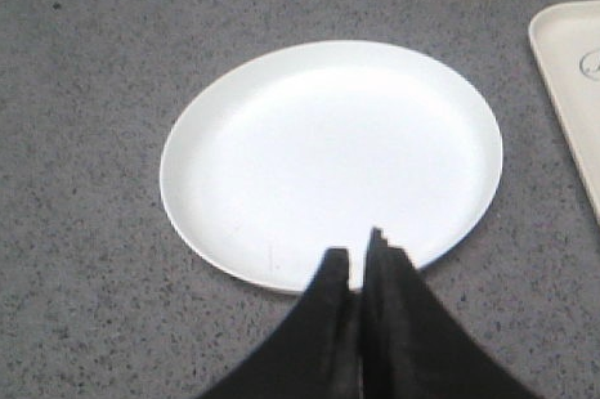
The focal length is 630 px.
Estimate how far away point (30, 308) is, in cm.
31.1
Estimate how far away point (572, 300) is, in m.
0.291
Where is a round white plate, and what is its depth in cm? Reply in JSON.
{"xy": [319, 144], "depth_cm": 37.4}
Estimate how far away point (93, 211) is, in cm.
35.2
